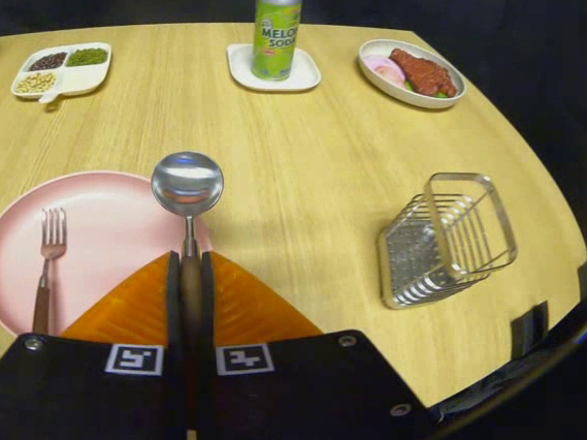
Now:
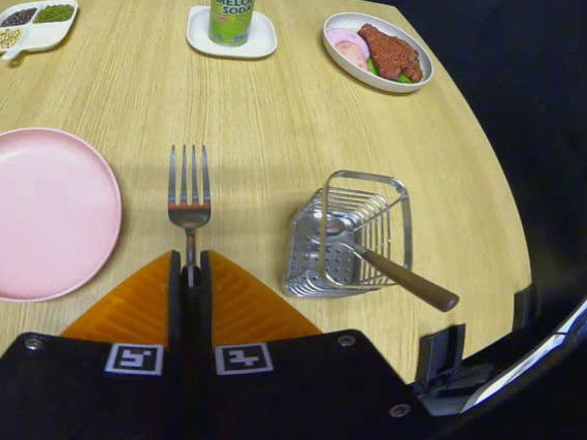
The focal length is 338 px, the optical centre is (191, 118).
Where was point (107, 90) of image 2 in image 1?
[161, 129]
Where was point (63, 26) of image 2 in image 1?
[100, 69]
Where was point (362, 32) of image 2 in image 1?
[393, 57]
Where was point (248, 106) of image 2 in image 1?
[308, 136]
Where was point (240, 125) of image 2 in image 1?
[306, 154]
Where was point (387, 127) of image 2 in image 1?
[438, 142]
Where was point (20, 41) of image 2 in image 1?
[55, 85]
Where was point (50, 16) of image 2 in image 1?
[83, 59]
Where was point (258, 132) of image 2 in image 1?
[325, 160]
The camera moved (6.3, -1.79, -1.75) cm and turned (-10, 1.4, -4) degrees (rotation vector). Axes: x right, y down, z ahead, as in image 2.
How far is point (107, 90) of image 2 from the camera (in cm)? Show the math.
Match in image 1: (161, 129)
Lens distortion: small
Corrected for the turn = (161, 129) rotated by (10, -1.4, 4) degrees = (154, 67)
Parallax in x = 154 - 107 = 47 px
Pixels from centre = 154 - 191 = -37 px
Depth = (focal length · move right - pixels from centre · move ahead) / parallax = (338 · 6.3 - (-37) · (-1.75)) / 47 = (2129.4 - 64.75) / 47 = 2064.65 / 47 = 43.9 cm
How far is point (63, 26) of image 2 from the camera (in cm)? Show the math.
Match in image 1: (100, 69)
Lens distortion: too large to triangulate
Depth by eye ≈ 51.0 cm
